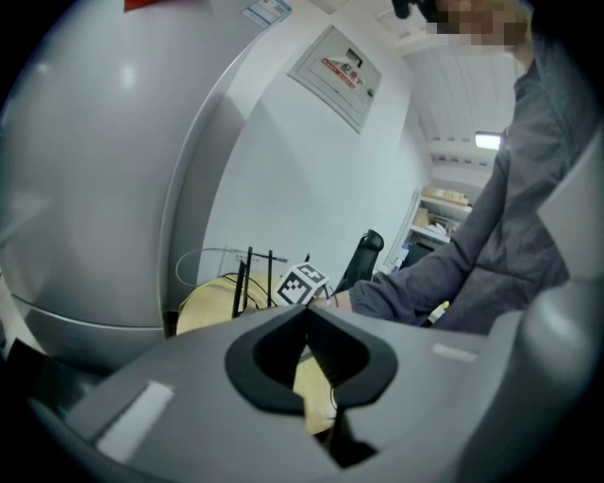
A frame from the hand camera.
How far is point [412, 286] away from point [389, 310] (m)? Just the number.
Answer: 0.055
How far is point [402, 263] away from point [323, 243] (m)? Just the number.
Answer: 1.111
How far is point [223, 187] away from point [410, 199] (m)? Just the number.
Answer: 1.881
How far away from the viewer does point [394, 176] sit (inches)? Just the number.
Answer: 44.9
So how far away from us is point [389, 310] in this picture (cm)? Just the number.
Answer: 19.5
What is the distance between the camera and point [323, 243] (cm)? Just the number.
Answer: 78.7
